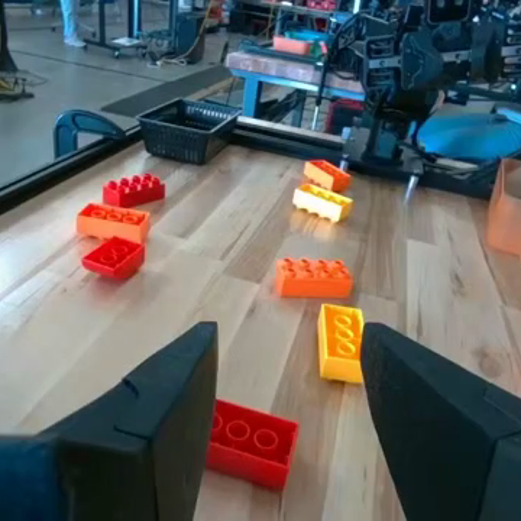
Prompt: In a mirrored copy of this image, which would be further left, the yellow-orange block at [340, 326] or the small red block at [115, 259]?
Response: The yellow-orange block.

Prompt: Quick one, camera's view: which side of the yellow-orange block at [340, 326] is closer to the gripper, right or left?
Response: Left.

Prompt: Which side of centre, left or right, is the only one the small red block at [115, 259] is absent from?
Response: Right.

